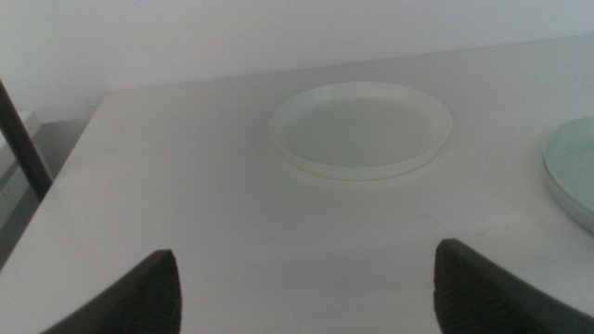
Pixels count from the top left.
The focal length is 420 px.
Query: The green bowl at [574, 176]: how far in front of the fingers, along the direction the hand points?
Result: 22.4 cm.
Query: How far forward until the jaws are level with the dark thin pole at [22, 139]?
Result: 28.9 cm.
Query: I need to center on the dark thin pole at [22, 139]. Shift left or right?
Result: Left.
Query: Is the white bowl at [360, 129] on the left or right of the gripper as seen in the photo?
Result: Right.
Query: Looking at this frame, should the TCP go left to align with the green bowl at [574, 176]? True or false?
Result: False.
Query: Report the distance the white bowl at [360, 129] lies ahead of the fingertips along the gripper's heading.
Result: 33.5 cm.
